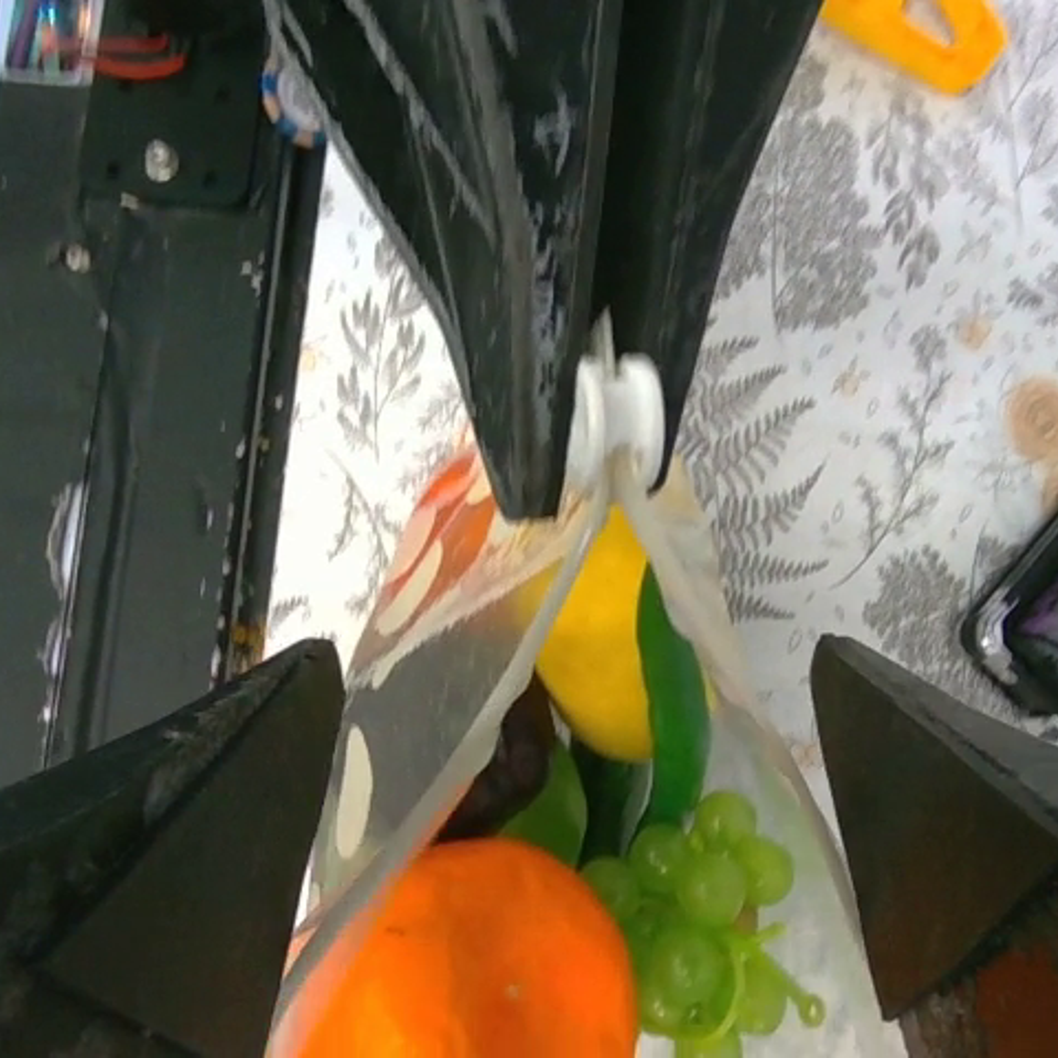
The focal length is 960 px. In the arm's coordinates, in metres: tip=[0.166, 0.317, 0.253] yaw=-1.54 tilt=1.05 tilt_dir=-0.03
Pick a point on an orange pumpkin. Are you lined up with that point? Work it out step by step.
Orange pumpkin: at (463, 970)
Spot straight below the gripper: (519, 689)
Error right in the picture ~ -0.018 m
Error up in the picture ~ -0.058 m
Picture right, in the arm's axes = (cos(yaw), sin(yaw)) = (cos(-1.54), sin(-1.54)) = (0.031, -1.000)
Picture up, in the arm's axes = (-sin(yaw), cos(yaw)) = (1.000, 0.031)
Move = error right * picture right + error up * picture up = -0.018 * (0.031, -1.000) + (-0.058) * (1.000, 0.031) = (-0.059, 0.016) m
Goal = tip + move = (0.166, 0.317) + (-0.059, 0.016) = (0.107, 0.333) m
Length of the move = sqrt((-0.059)**2 + 0.016**2) = 0.061 m
Lined up (within 0.02 m)? 0.061 >= 0.02, so no
